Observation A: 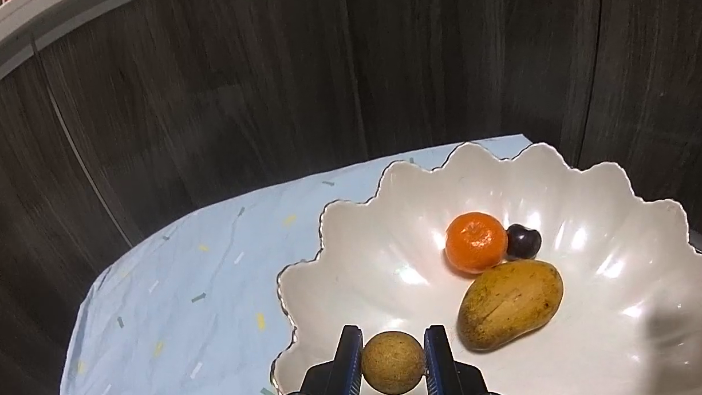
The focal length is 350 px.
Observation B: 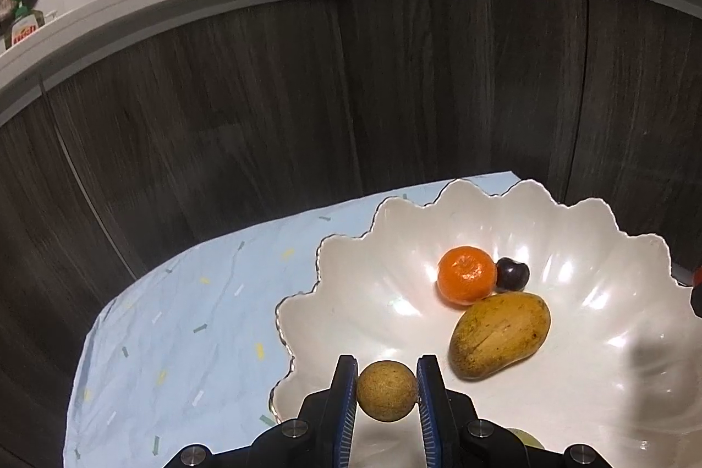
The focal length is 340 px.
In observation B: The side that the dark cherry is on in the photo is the right.
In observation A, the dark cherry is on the right.
